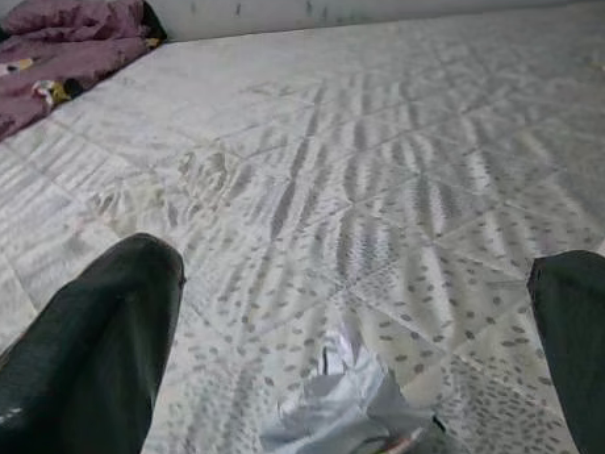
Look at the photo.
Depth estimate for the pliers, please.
I can't see the pliers here.
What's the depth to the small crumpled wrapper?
10.1 inches
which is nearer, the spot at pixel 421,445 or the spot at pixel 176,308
the spot at pixel 176,308
